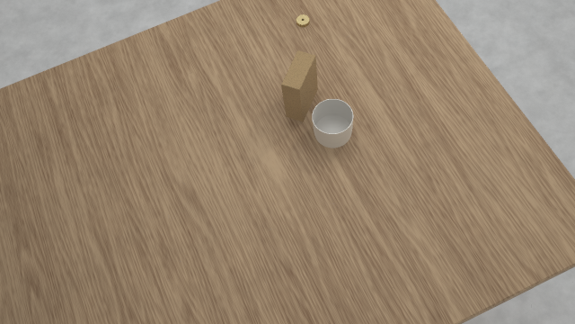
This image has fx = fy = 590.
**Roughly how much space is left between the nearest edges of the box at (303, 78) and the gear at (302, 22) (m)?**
0.13m

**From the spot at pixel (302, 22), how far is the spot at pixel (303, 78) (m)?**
0.21m

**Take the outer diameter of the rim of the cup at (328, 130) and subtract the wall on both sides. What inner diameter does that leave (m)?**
0.07m

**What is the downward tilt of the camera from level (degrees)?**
63°

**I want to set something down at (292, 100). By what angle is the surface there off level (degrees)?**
90°

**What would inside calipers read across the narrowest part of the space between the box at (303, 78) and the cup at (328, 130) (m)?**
0.02m

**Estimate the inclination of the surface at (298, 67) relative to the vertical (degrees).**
90°

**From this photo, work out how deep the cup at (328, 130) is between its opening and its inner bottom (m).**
0.05m

